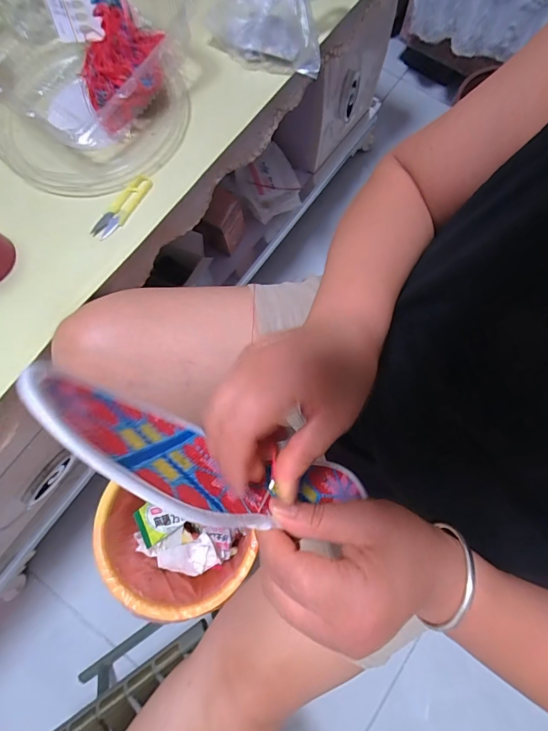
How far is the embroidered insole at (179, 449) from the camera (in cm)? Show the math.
Opposite edges: (17, 378), (365, 498)
Real size: about 21.9 cm
Apparent size = sqrt((365 - 17)^2 + (498 - 378)^2) = 368 px
Focal length: about 370 px
Distance = focal length * real size / apparent size = 370 * 21.9 / 368 = 22.0 cm
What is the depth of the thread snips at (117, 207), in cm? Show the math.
Opposite edges: (147, 177), (98, 237)
Real size: about 9.3 cm
Apparent size = sqrt((147 - 98)^2 + (237 - 177)^2) = 77 px
Distance = focal length * real size / apparent size = 370 * 9.3 / 77 = 44.7 cm
